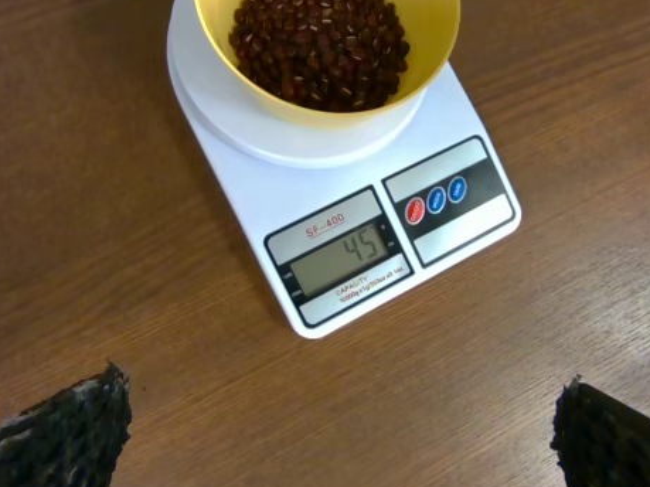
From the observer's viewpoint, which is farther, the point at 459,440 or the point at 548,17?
the point at 548,17

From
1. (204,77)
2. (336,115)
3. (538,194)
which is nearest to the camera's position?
(336,115)

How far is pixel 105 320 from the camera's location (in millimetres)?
253

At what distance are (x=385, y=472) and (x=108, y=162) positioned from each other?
23.5 cm

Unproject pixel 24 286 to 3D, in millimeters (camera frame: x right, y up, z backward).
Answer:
(-159, -23, -252)

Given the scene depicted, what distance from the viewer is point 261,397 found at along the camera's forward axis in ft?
0.841

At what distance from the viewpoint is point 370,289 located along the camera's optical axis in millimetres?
255

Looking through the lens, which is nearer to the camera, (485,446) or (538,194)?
(485,446)

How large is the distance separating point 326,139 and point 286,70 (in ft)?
0.128

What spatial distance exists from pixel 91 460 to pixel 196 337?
0.572ft

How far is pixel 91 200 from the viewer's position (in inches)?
10.30

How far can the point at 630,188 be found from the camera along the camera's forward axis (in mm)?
298

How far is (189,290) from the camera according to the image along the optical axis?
0.853 ft

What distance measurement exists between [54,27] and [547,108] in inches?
12.19

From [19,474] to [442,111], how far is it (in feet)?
0.831

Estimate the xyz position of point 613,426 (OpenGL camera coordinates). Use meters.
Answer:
(0.050, -0.032, -0.077)

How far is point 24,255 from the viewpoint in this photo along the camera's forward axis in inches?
10.00

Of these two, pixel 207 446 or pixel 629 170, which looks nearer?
pixel 207 446

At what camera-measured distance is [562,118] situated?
0.300m

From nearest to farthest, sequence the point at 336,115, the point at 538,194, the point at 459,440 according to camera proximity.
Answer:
the point at 336,115 < the point at 459,440 < the point at 538,194

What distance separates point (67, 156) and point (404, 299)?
208mm

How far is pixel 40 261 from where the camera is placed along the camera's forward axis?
10.02 inches

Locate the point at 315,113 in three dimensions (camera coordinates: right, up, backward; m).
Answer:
(-0.004, 0.055, -0.194)
